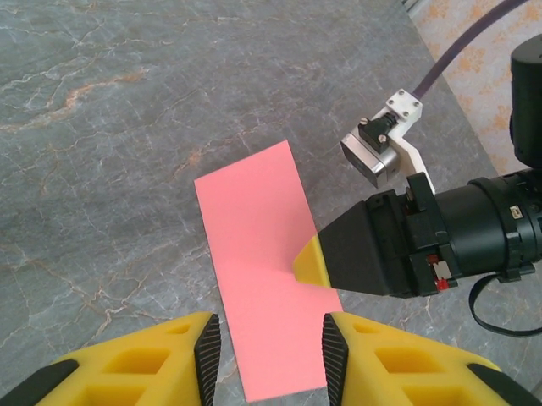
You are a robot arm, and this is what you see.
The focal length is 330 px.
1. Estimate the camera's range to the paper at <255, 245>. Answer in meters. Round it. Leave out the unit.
0.27
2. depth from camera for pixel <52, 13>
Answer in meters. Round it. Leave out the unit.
0.31
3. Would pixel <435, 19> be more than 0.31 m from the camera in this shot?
Yes.
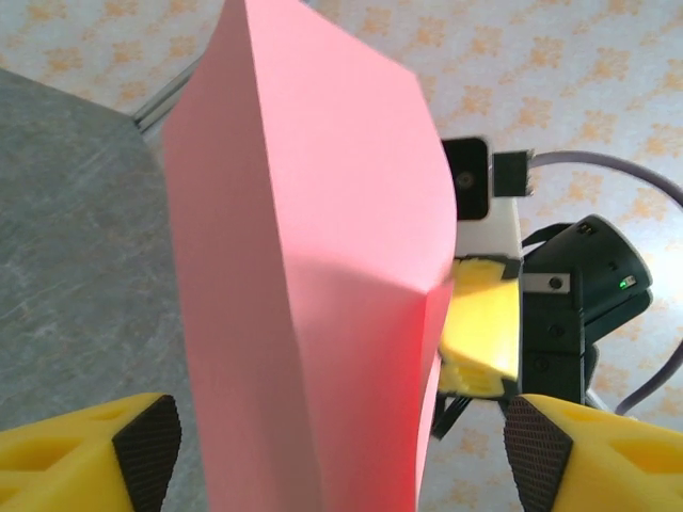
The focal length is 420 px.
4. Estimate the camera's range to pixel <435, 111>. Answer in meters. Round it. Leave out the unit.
0.70
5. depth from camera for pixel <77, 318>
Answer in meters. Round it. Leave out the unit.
0.44
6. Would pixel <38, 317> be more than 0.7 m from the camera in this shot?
No.
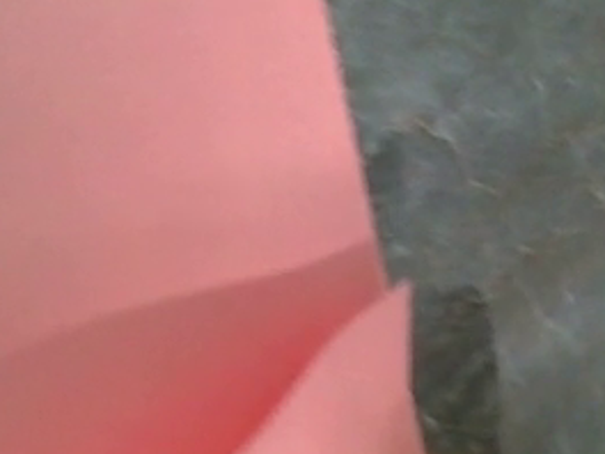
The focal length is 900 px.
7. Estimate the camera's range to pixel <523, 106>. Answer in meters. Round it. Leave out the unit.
0.17
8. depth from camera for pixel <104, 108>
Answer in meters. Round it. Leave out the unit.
0.12
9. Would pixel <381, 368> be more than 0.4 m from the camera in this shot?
No.
